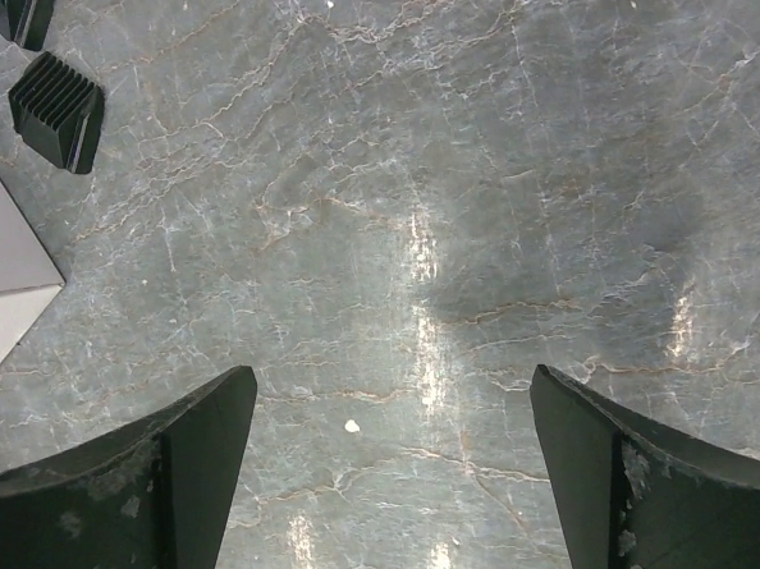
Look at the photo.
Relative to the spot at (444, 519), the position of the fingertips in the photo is higher.
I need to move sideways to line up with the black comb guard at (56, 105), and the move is 17 cm left.
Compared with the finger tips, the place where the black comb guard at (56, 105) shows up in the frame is higher.
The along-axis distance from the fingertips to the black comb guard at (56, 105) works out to 16 cm.
